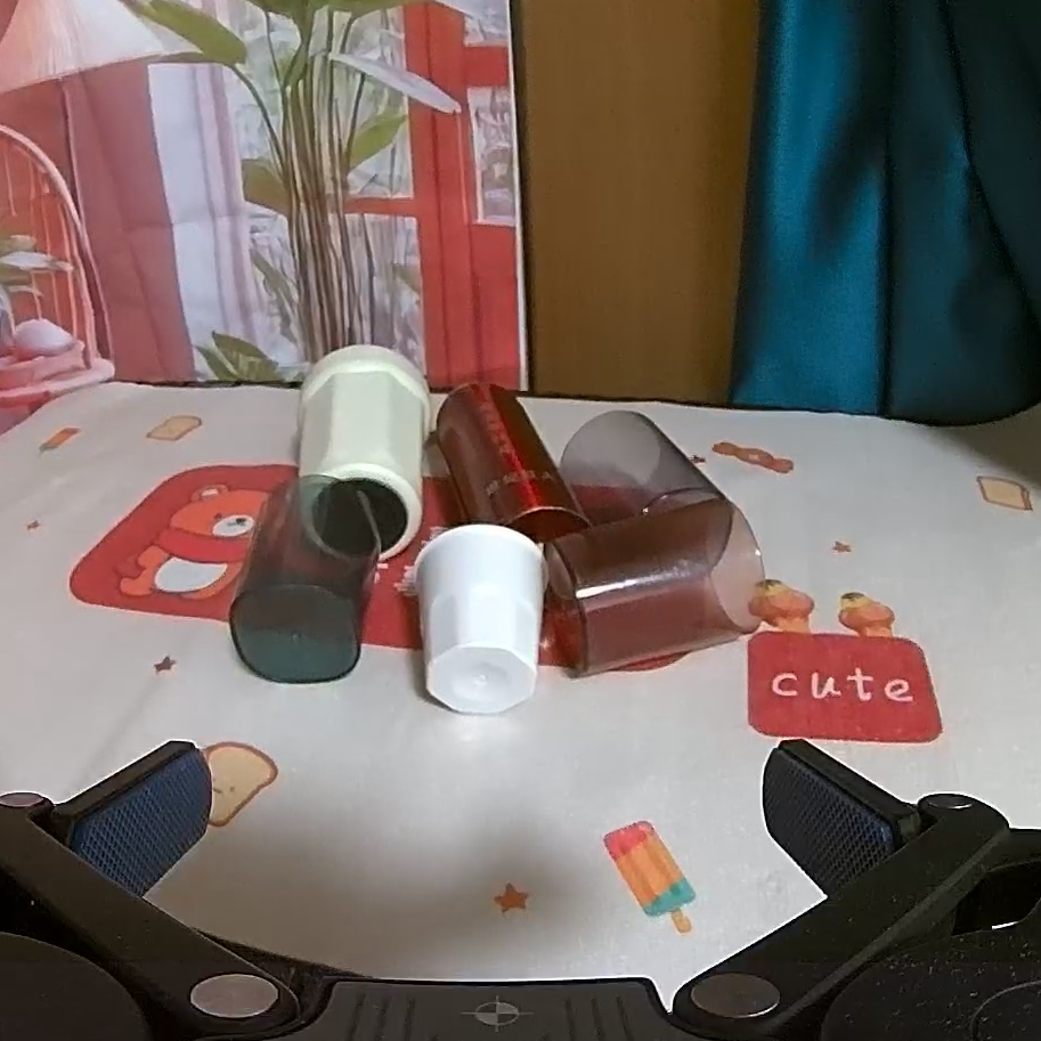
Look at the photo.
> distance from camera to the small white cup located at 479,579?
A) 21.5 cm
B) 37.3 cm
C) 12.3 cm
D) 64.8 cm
B)
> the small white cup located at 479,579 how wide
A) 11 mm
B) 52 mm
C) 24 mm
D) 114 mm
B)
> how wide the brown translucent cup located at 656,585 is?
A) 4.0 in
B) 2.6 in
B)
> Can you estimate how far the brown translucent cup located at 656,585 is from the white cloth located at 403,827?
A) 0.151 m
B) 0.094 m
A)
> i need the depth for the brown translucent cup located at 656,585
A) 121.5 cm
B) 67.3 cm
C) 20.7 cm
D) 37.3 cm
D)
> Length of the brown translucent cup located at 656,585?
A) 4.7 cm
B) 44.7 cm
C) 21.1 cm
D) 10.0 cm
D)
